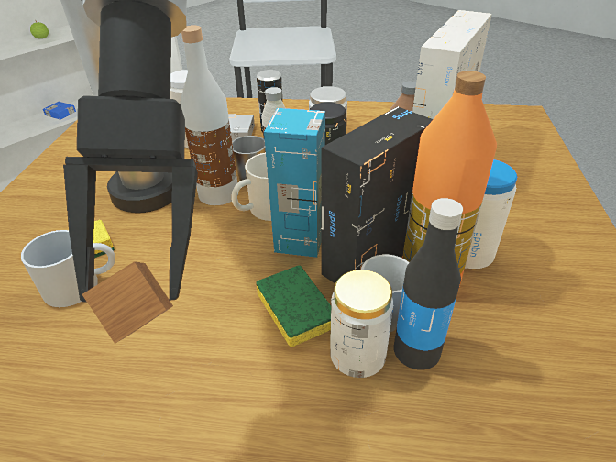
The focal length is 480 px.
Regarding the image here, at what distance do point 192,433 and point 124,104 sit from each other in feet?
1.230

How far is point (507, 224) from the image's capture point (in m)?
0.813

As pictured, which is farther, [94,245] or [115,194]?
[115,194]

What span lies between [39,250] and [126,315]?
1.471ft

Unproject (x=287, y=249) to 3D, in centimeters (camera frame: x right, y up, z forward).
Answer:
(-3.3, -3.0, 75.8)

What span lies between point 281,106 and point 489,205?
0.422m

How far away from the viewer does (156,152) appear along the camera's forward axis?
13.57 inches

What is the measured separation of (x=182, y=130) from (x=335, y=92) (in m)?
0.698

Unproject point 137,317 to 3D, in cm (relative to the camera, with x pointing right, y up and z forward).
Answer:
(-12.0, -6.1, 33.3)

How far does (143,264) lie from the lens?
366 millimetres

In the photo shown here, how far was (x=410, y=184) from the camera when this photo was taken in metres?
0.663

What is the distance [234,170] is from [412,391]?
1.604ft

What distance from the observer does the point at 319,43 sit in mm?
2051

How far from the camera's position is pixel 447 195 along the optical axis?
57.0cm

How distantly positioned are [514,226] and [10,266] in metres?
0.829

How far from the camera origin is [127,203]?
841mm

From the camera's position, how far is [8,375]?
59.9 centimetres

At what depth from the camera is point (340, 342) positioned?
554mm

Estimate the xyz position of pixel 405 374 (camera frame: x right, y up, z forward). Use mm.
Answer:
(121, -178, 591)
